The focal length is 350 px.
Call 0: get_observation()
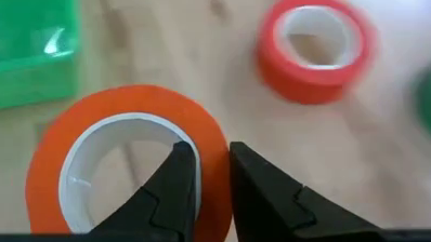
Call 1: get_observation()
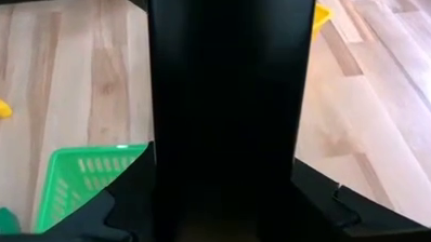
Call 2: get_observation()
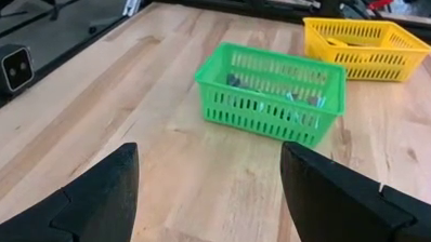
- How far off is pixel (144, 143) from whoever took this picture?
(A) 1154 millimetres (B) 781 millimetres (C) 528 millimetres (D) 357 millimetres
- D
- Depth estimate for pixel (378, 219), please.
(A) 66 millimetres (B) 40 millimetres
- A
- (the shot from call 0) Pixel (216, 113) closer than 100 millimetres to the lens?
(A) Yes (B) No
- B
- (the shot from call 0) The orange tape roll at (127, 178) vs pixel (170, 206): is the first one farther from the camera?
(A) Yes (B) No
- A
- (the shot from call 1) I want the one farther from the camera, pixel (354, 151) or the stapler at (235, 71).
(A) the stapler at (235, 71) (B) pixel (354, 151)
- B
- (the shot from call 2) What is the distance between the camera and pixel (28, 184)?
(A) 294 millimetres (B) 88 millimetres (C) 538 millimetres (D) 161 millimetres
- A
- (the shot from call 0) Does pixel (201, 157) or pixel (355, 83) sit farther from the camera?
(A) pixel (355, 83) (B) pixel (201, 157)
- A
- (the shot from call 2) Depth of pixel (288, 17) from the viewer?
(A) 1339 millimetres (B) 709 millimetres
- B
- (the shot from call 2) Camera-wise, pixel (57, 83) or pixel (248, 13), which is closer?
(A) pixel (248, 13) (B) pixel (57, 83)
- B
